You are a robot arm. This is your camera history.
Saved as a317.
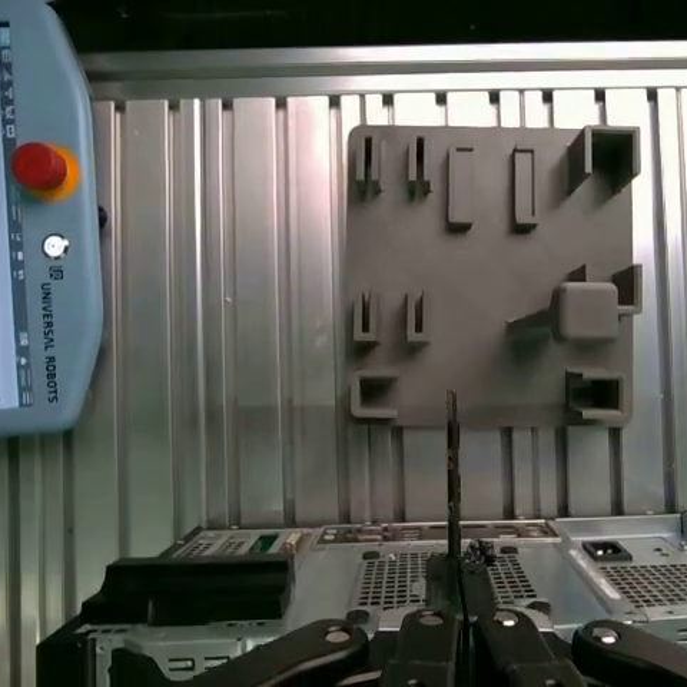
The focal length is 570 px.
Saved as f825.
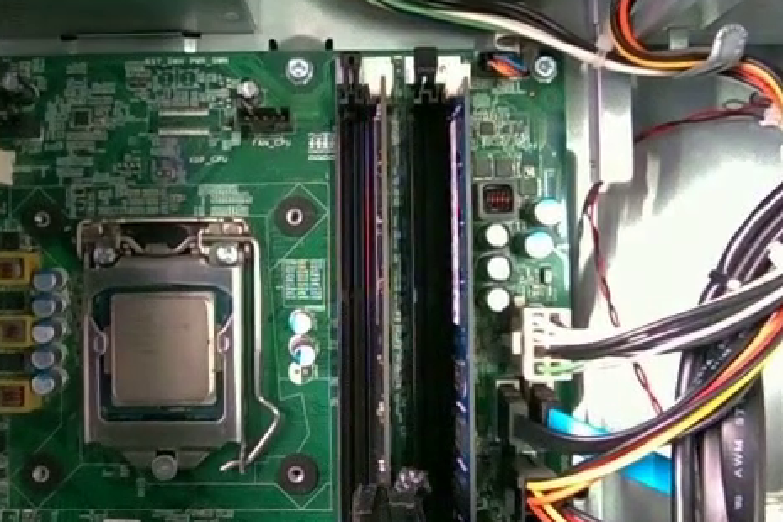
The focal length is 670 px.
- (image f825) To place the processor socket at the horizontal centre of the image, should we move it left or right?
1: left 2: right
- 2: right
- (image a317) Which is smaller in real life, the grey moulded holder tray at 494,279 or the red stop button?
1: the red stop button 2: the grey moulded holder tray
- 1: the red stop button
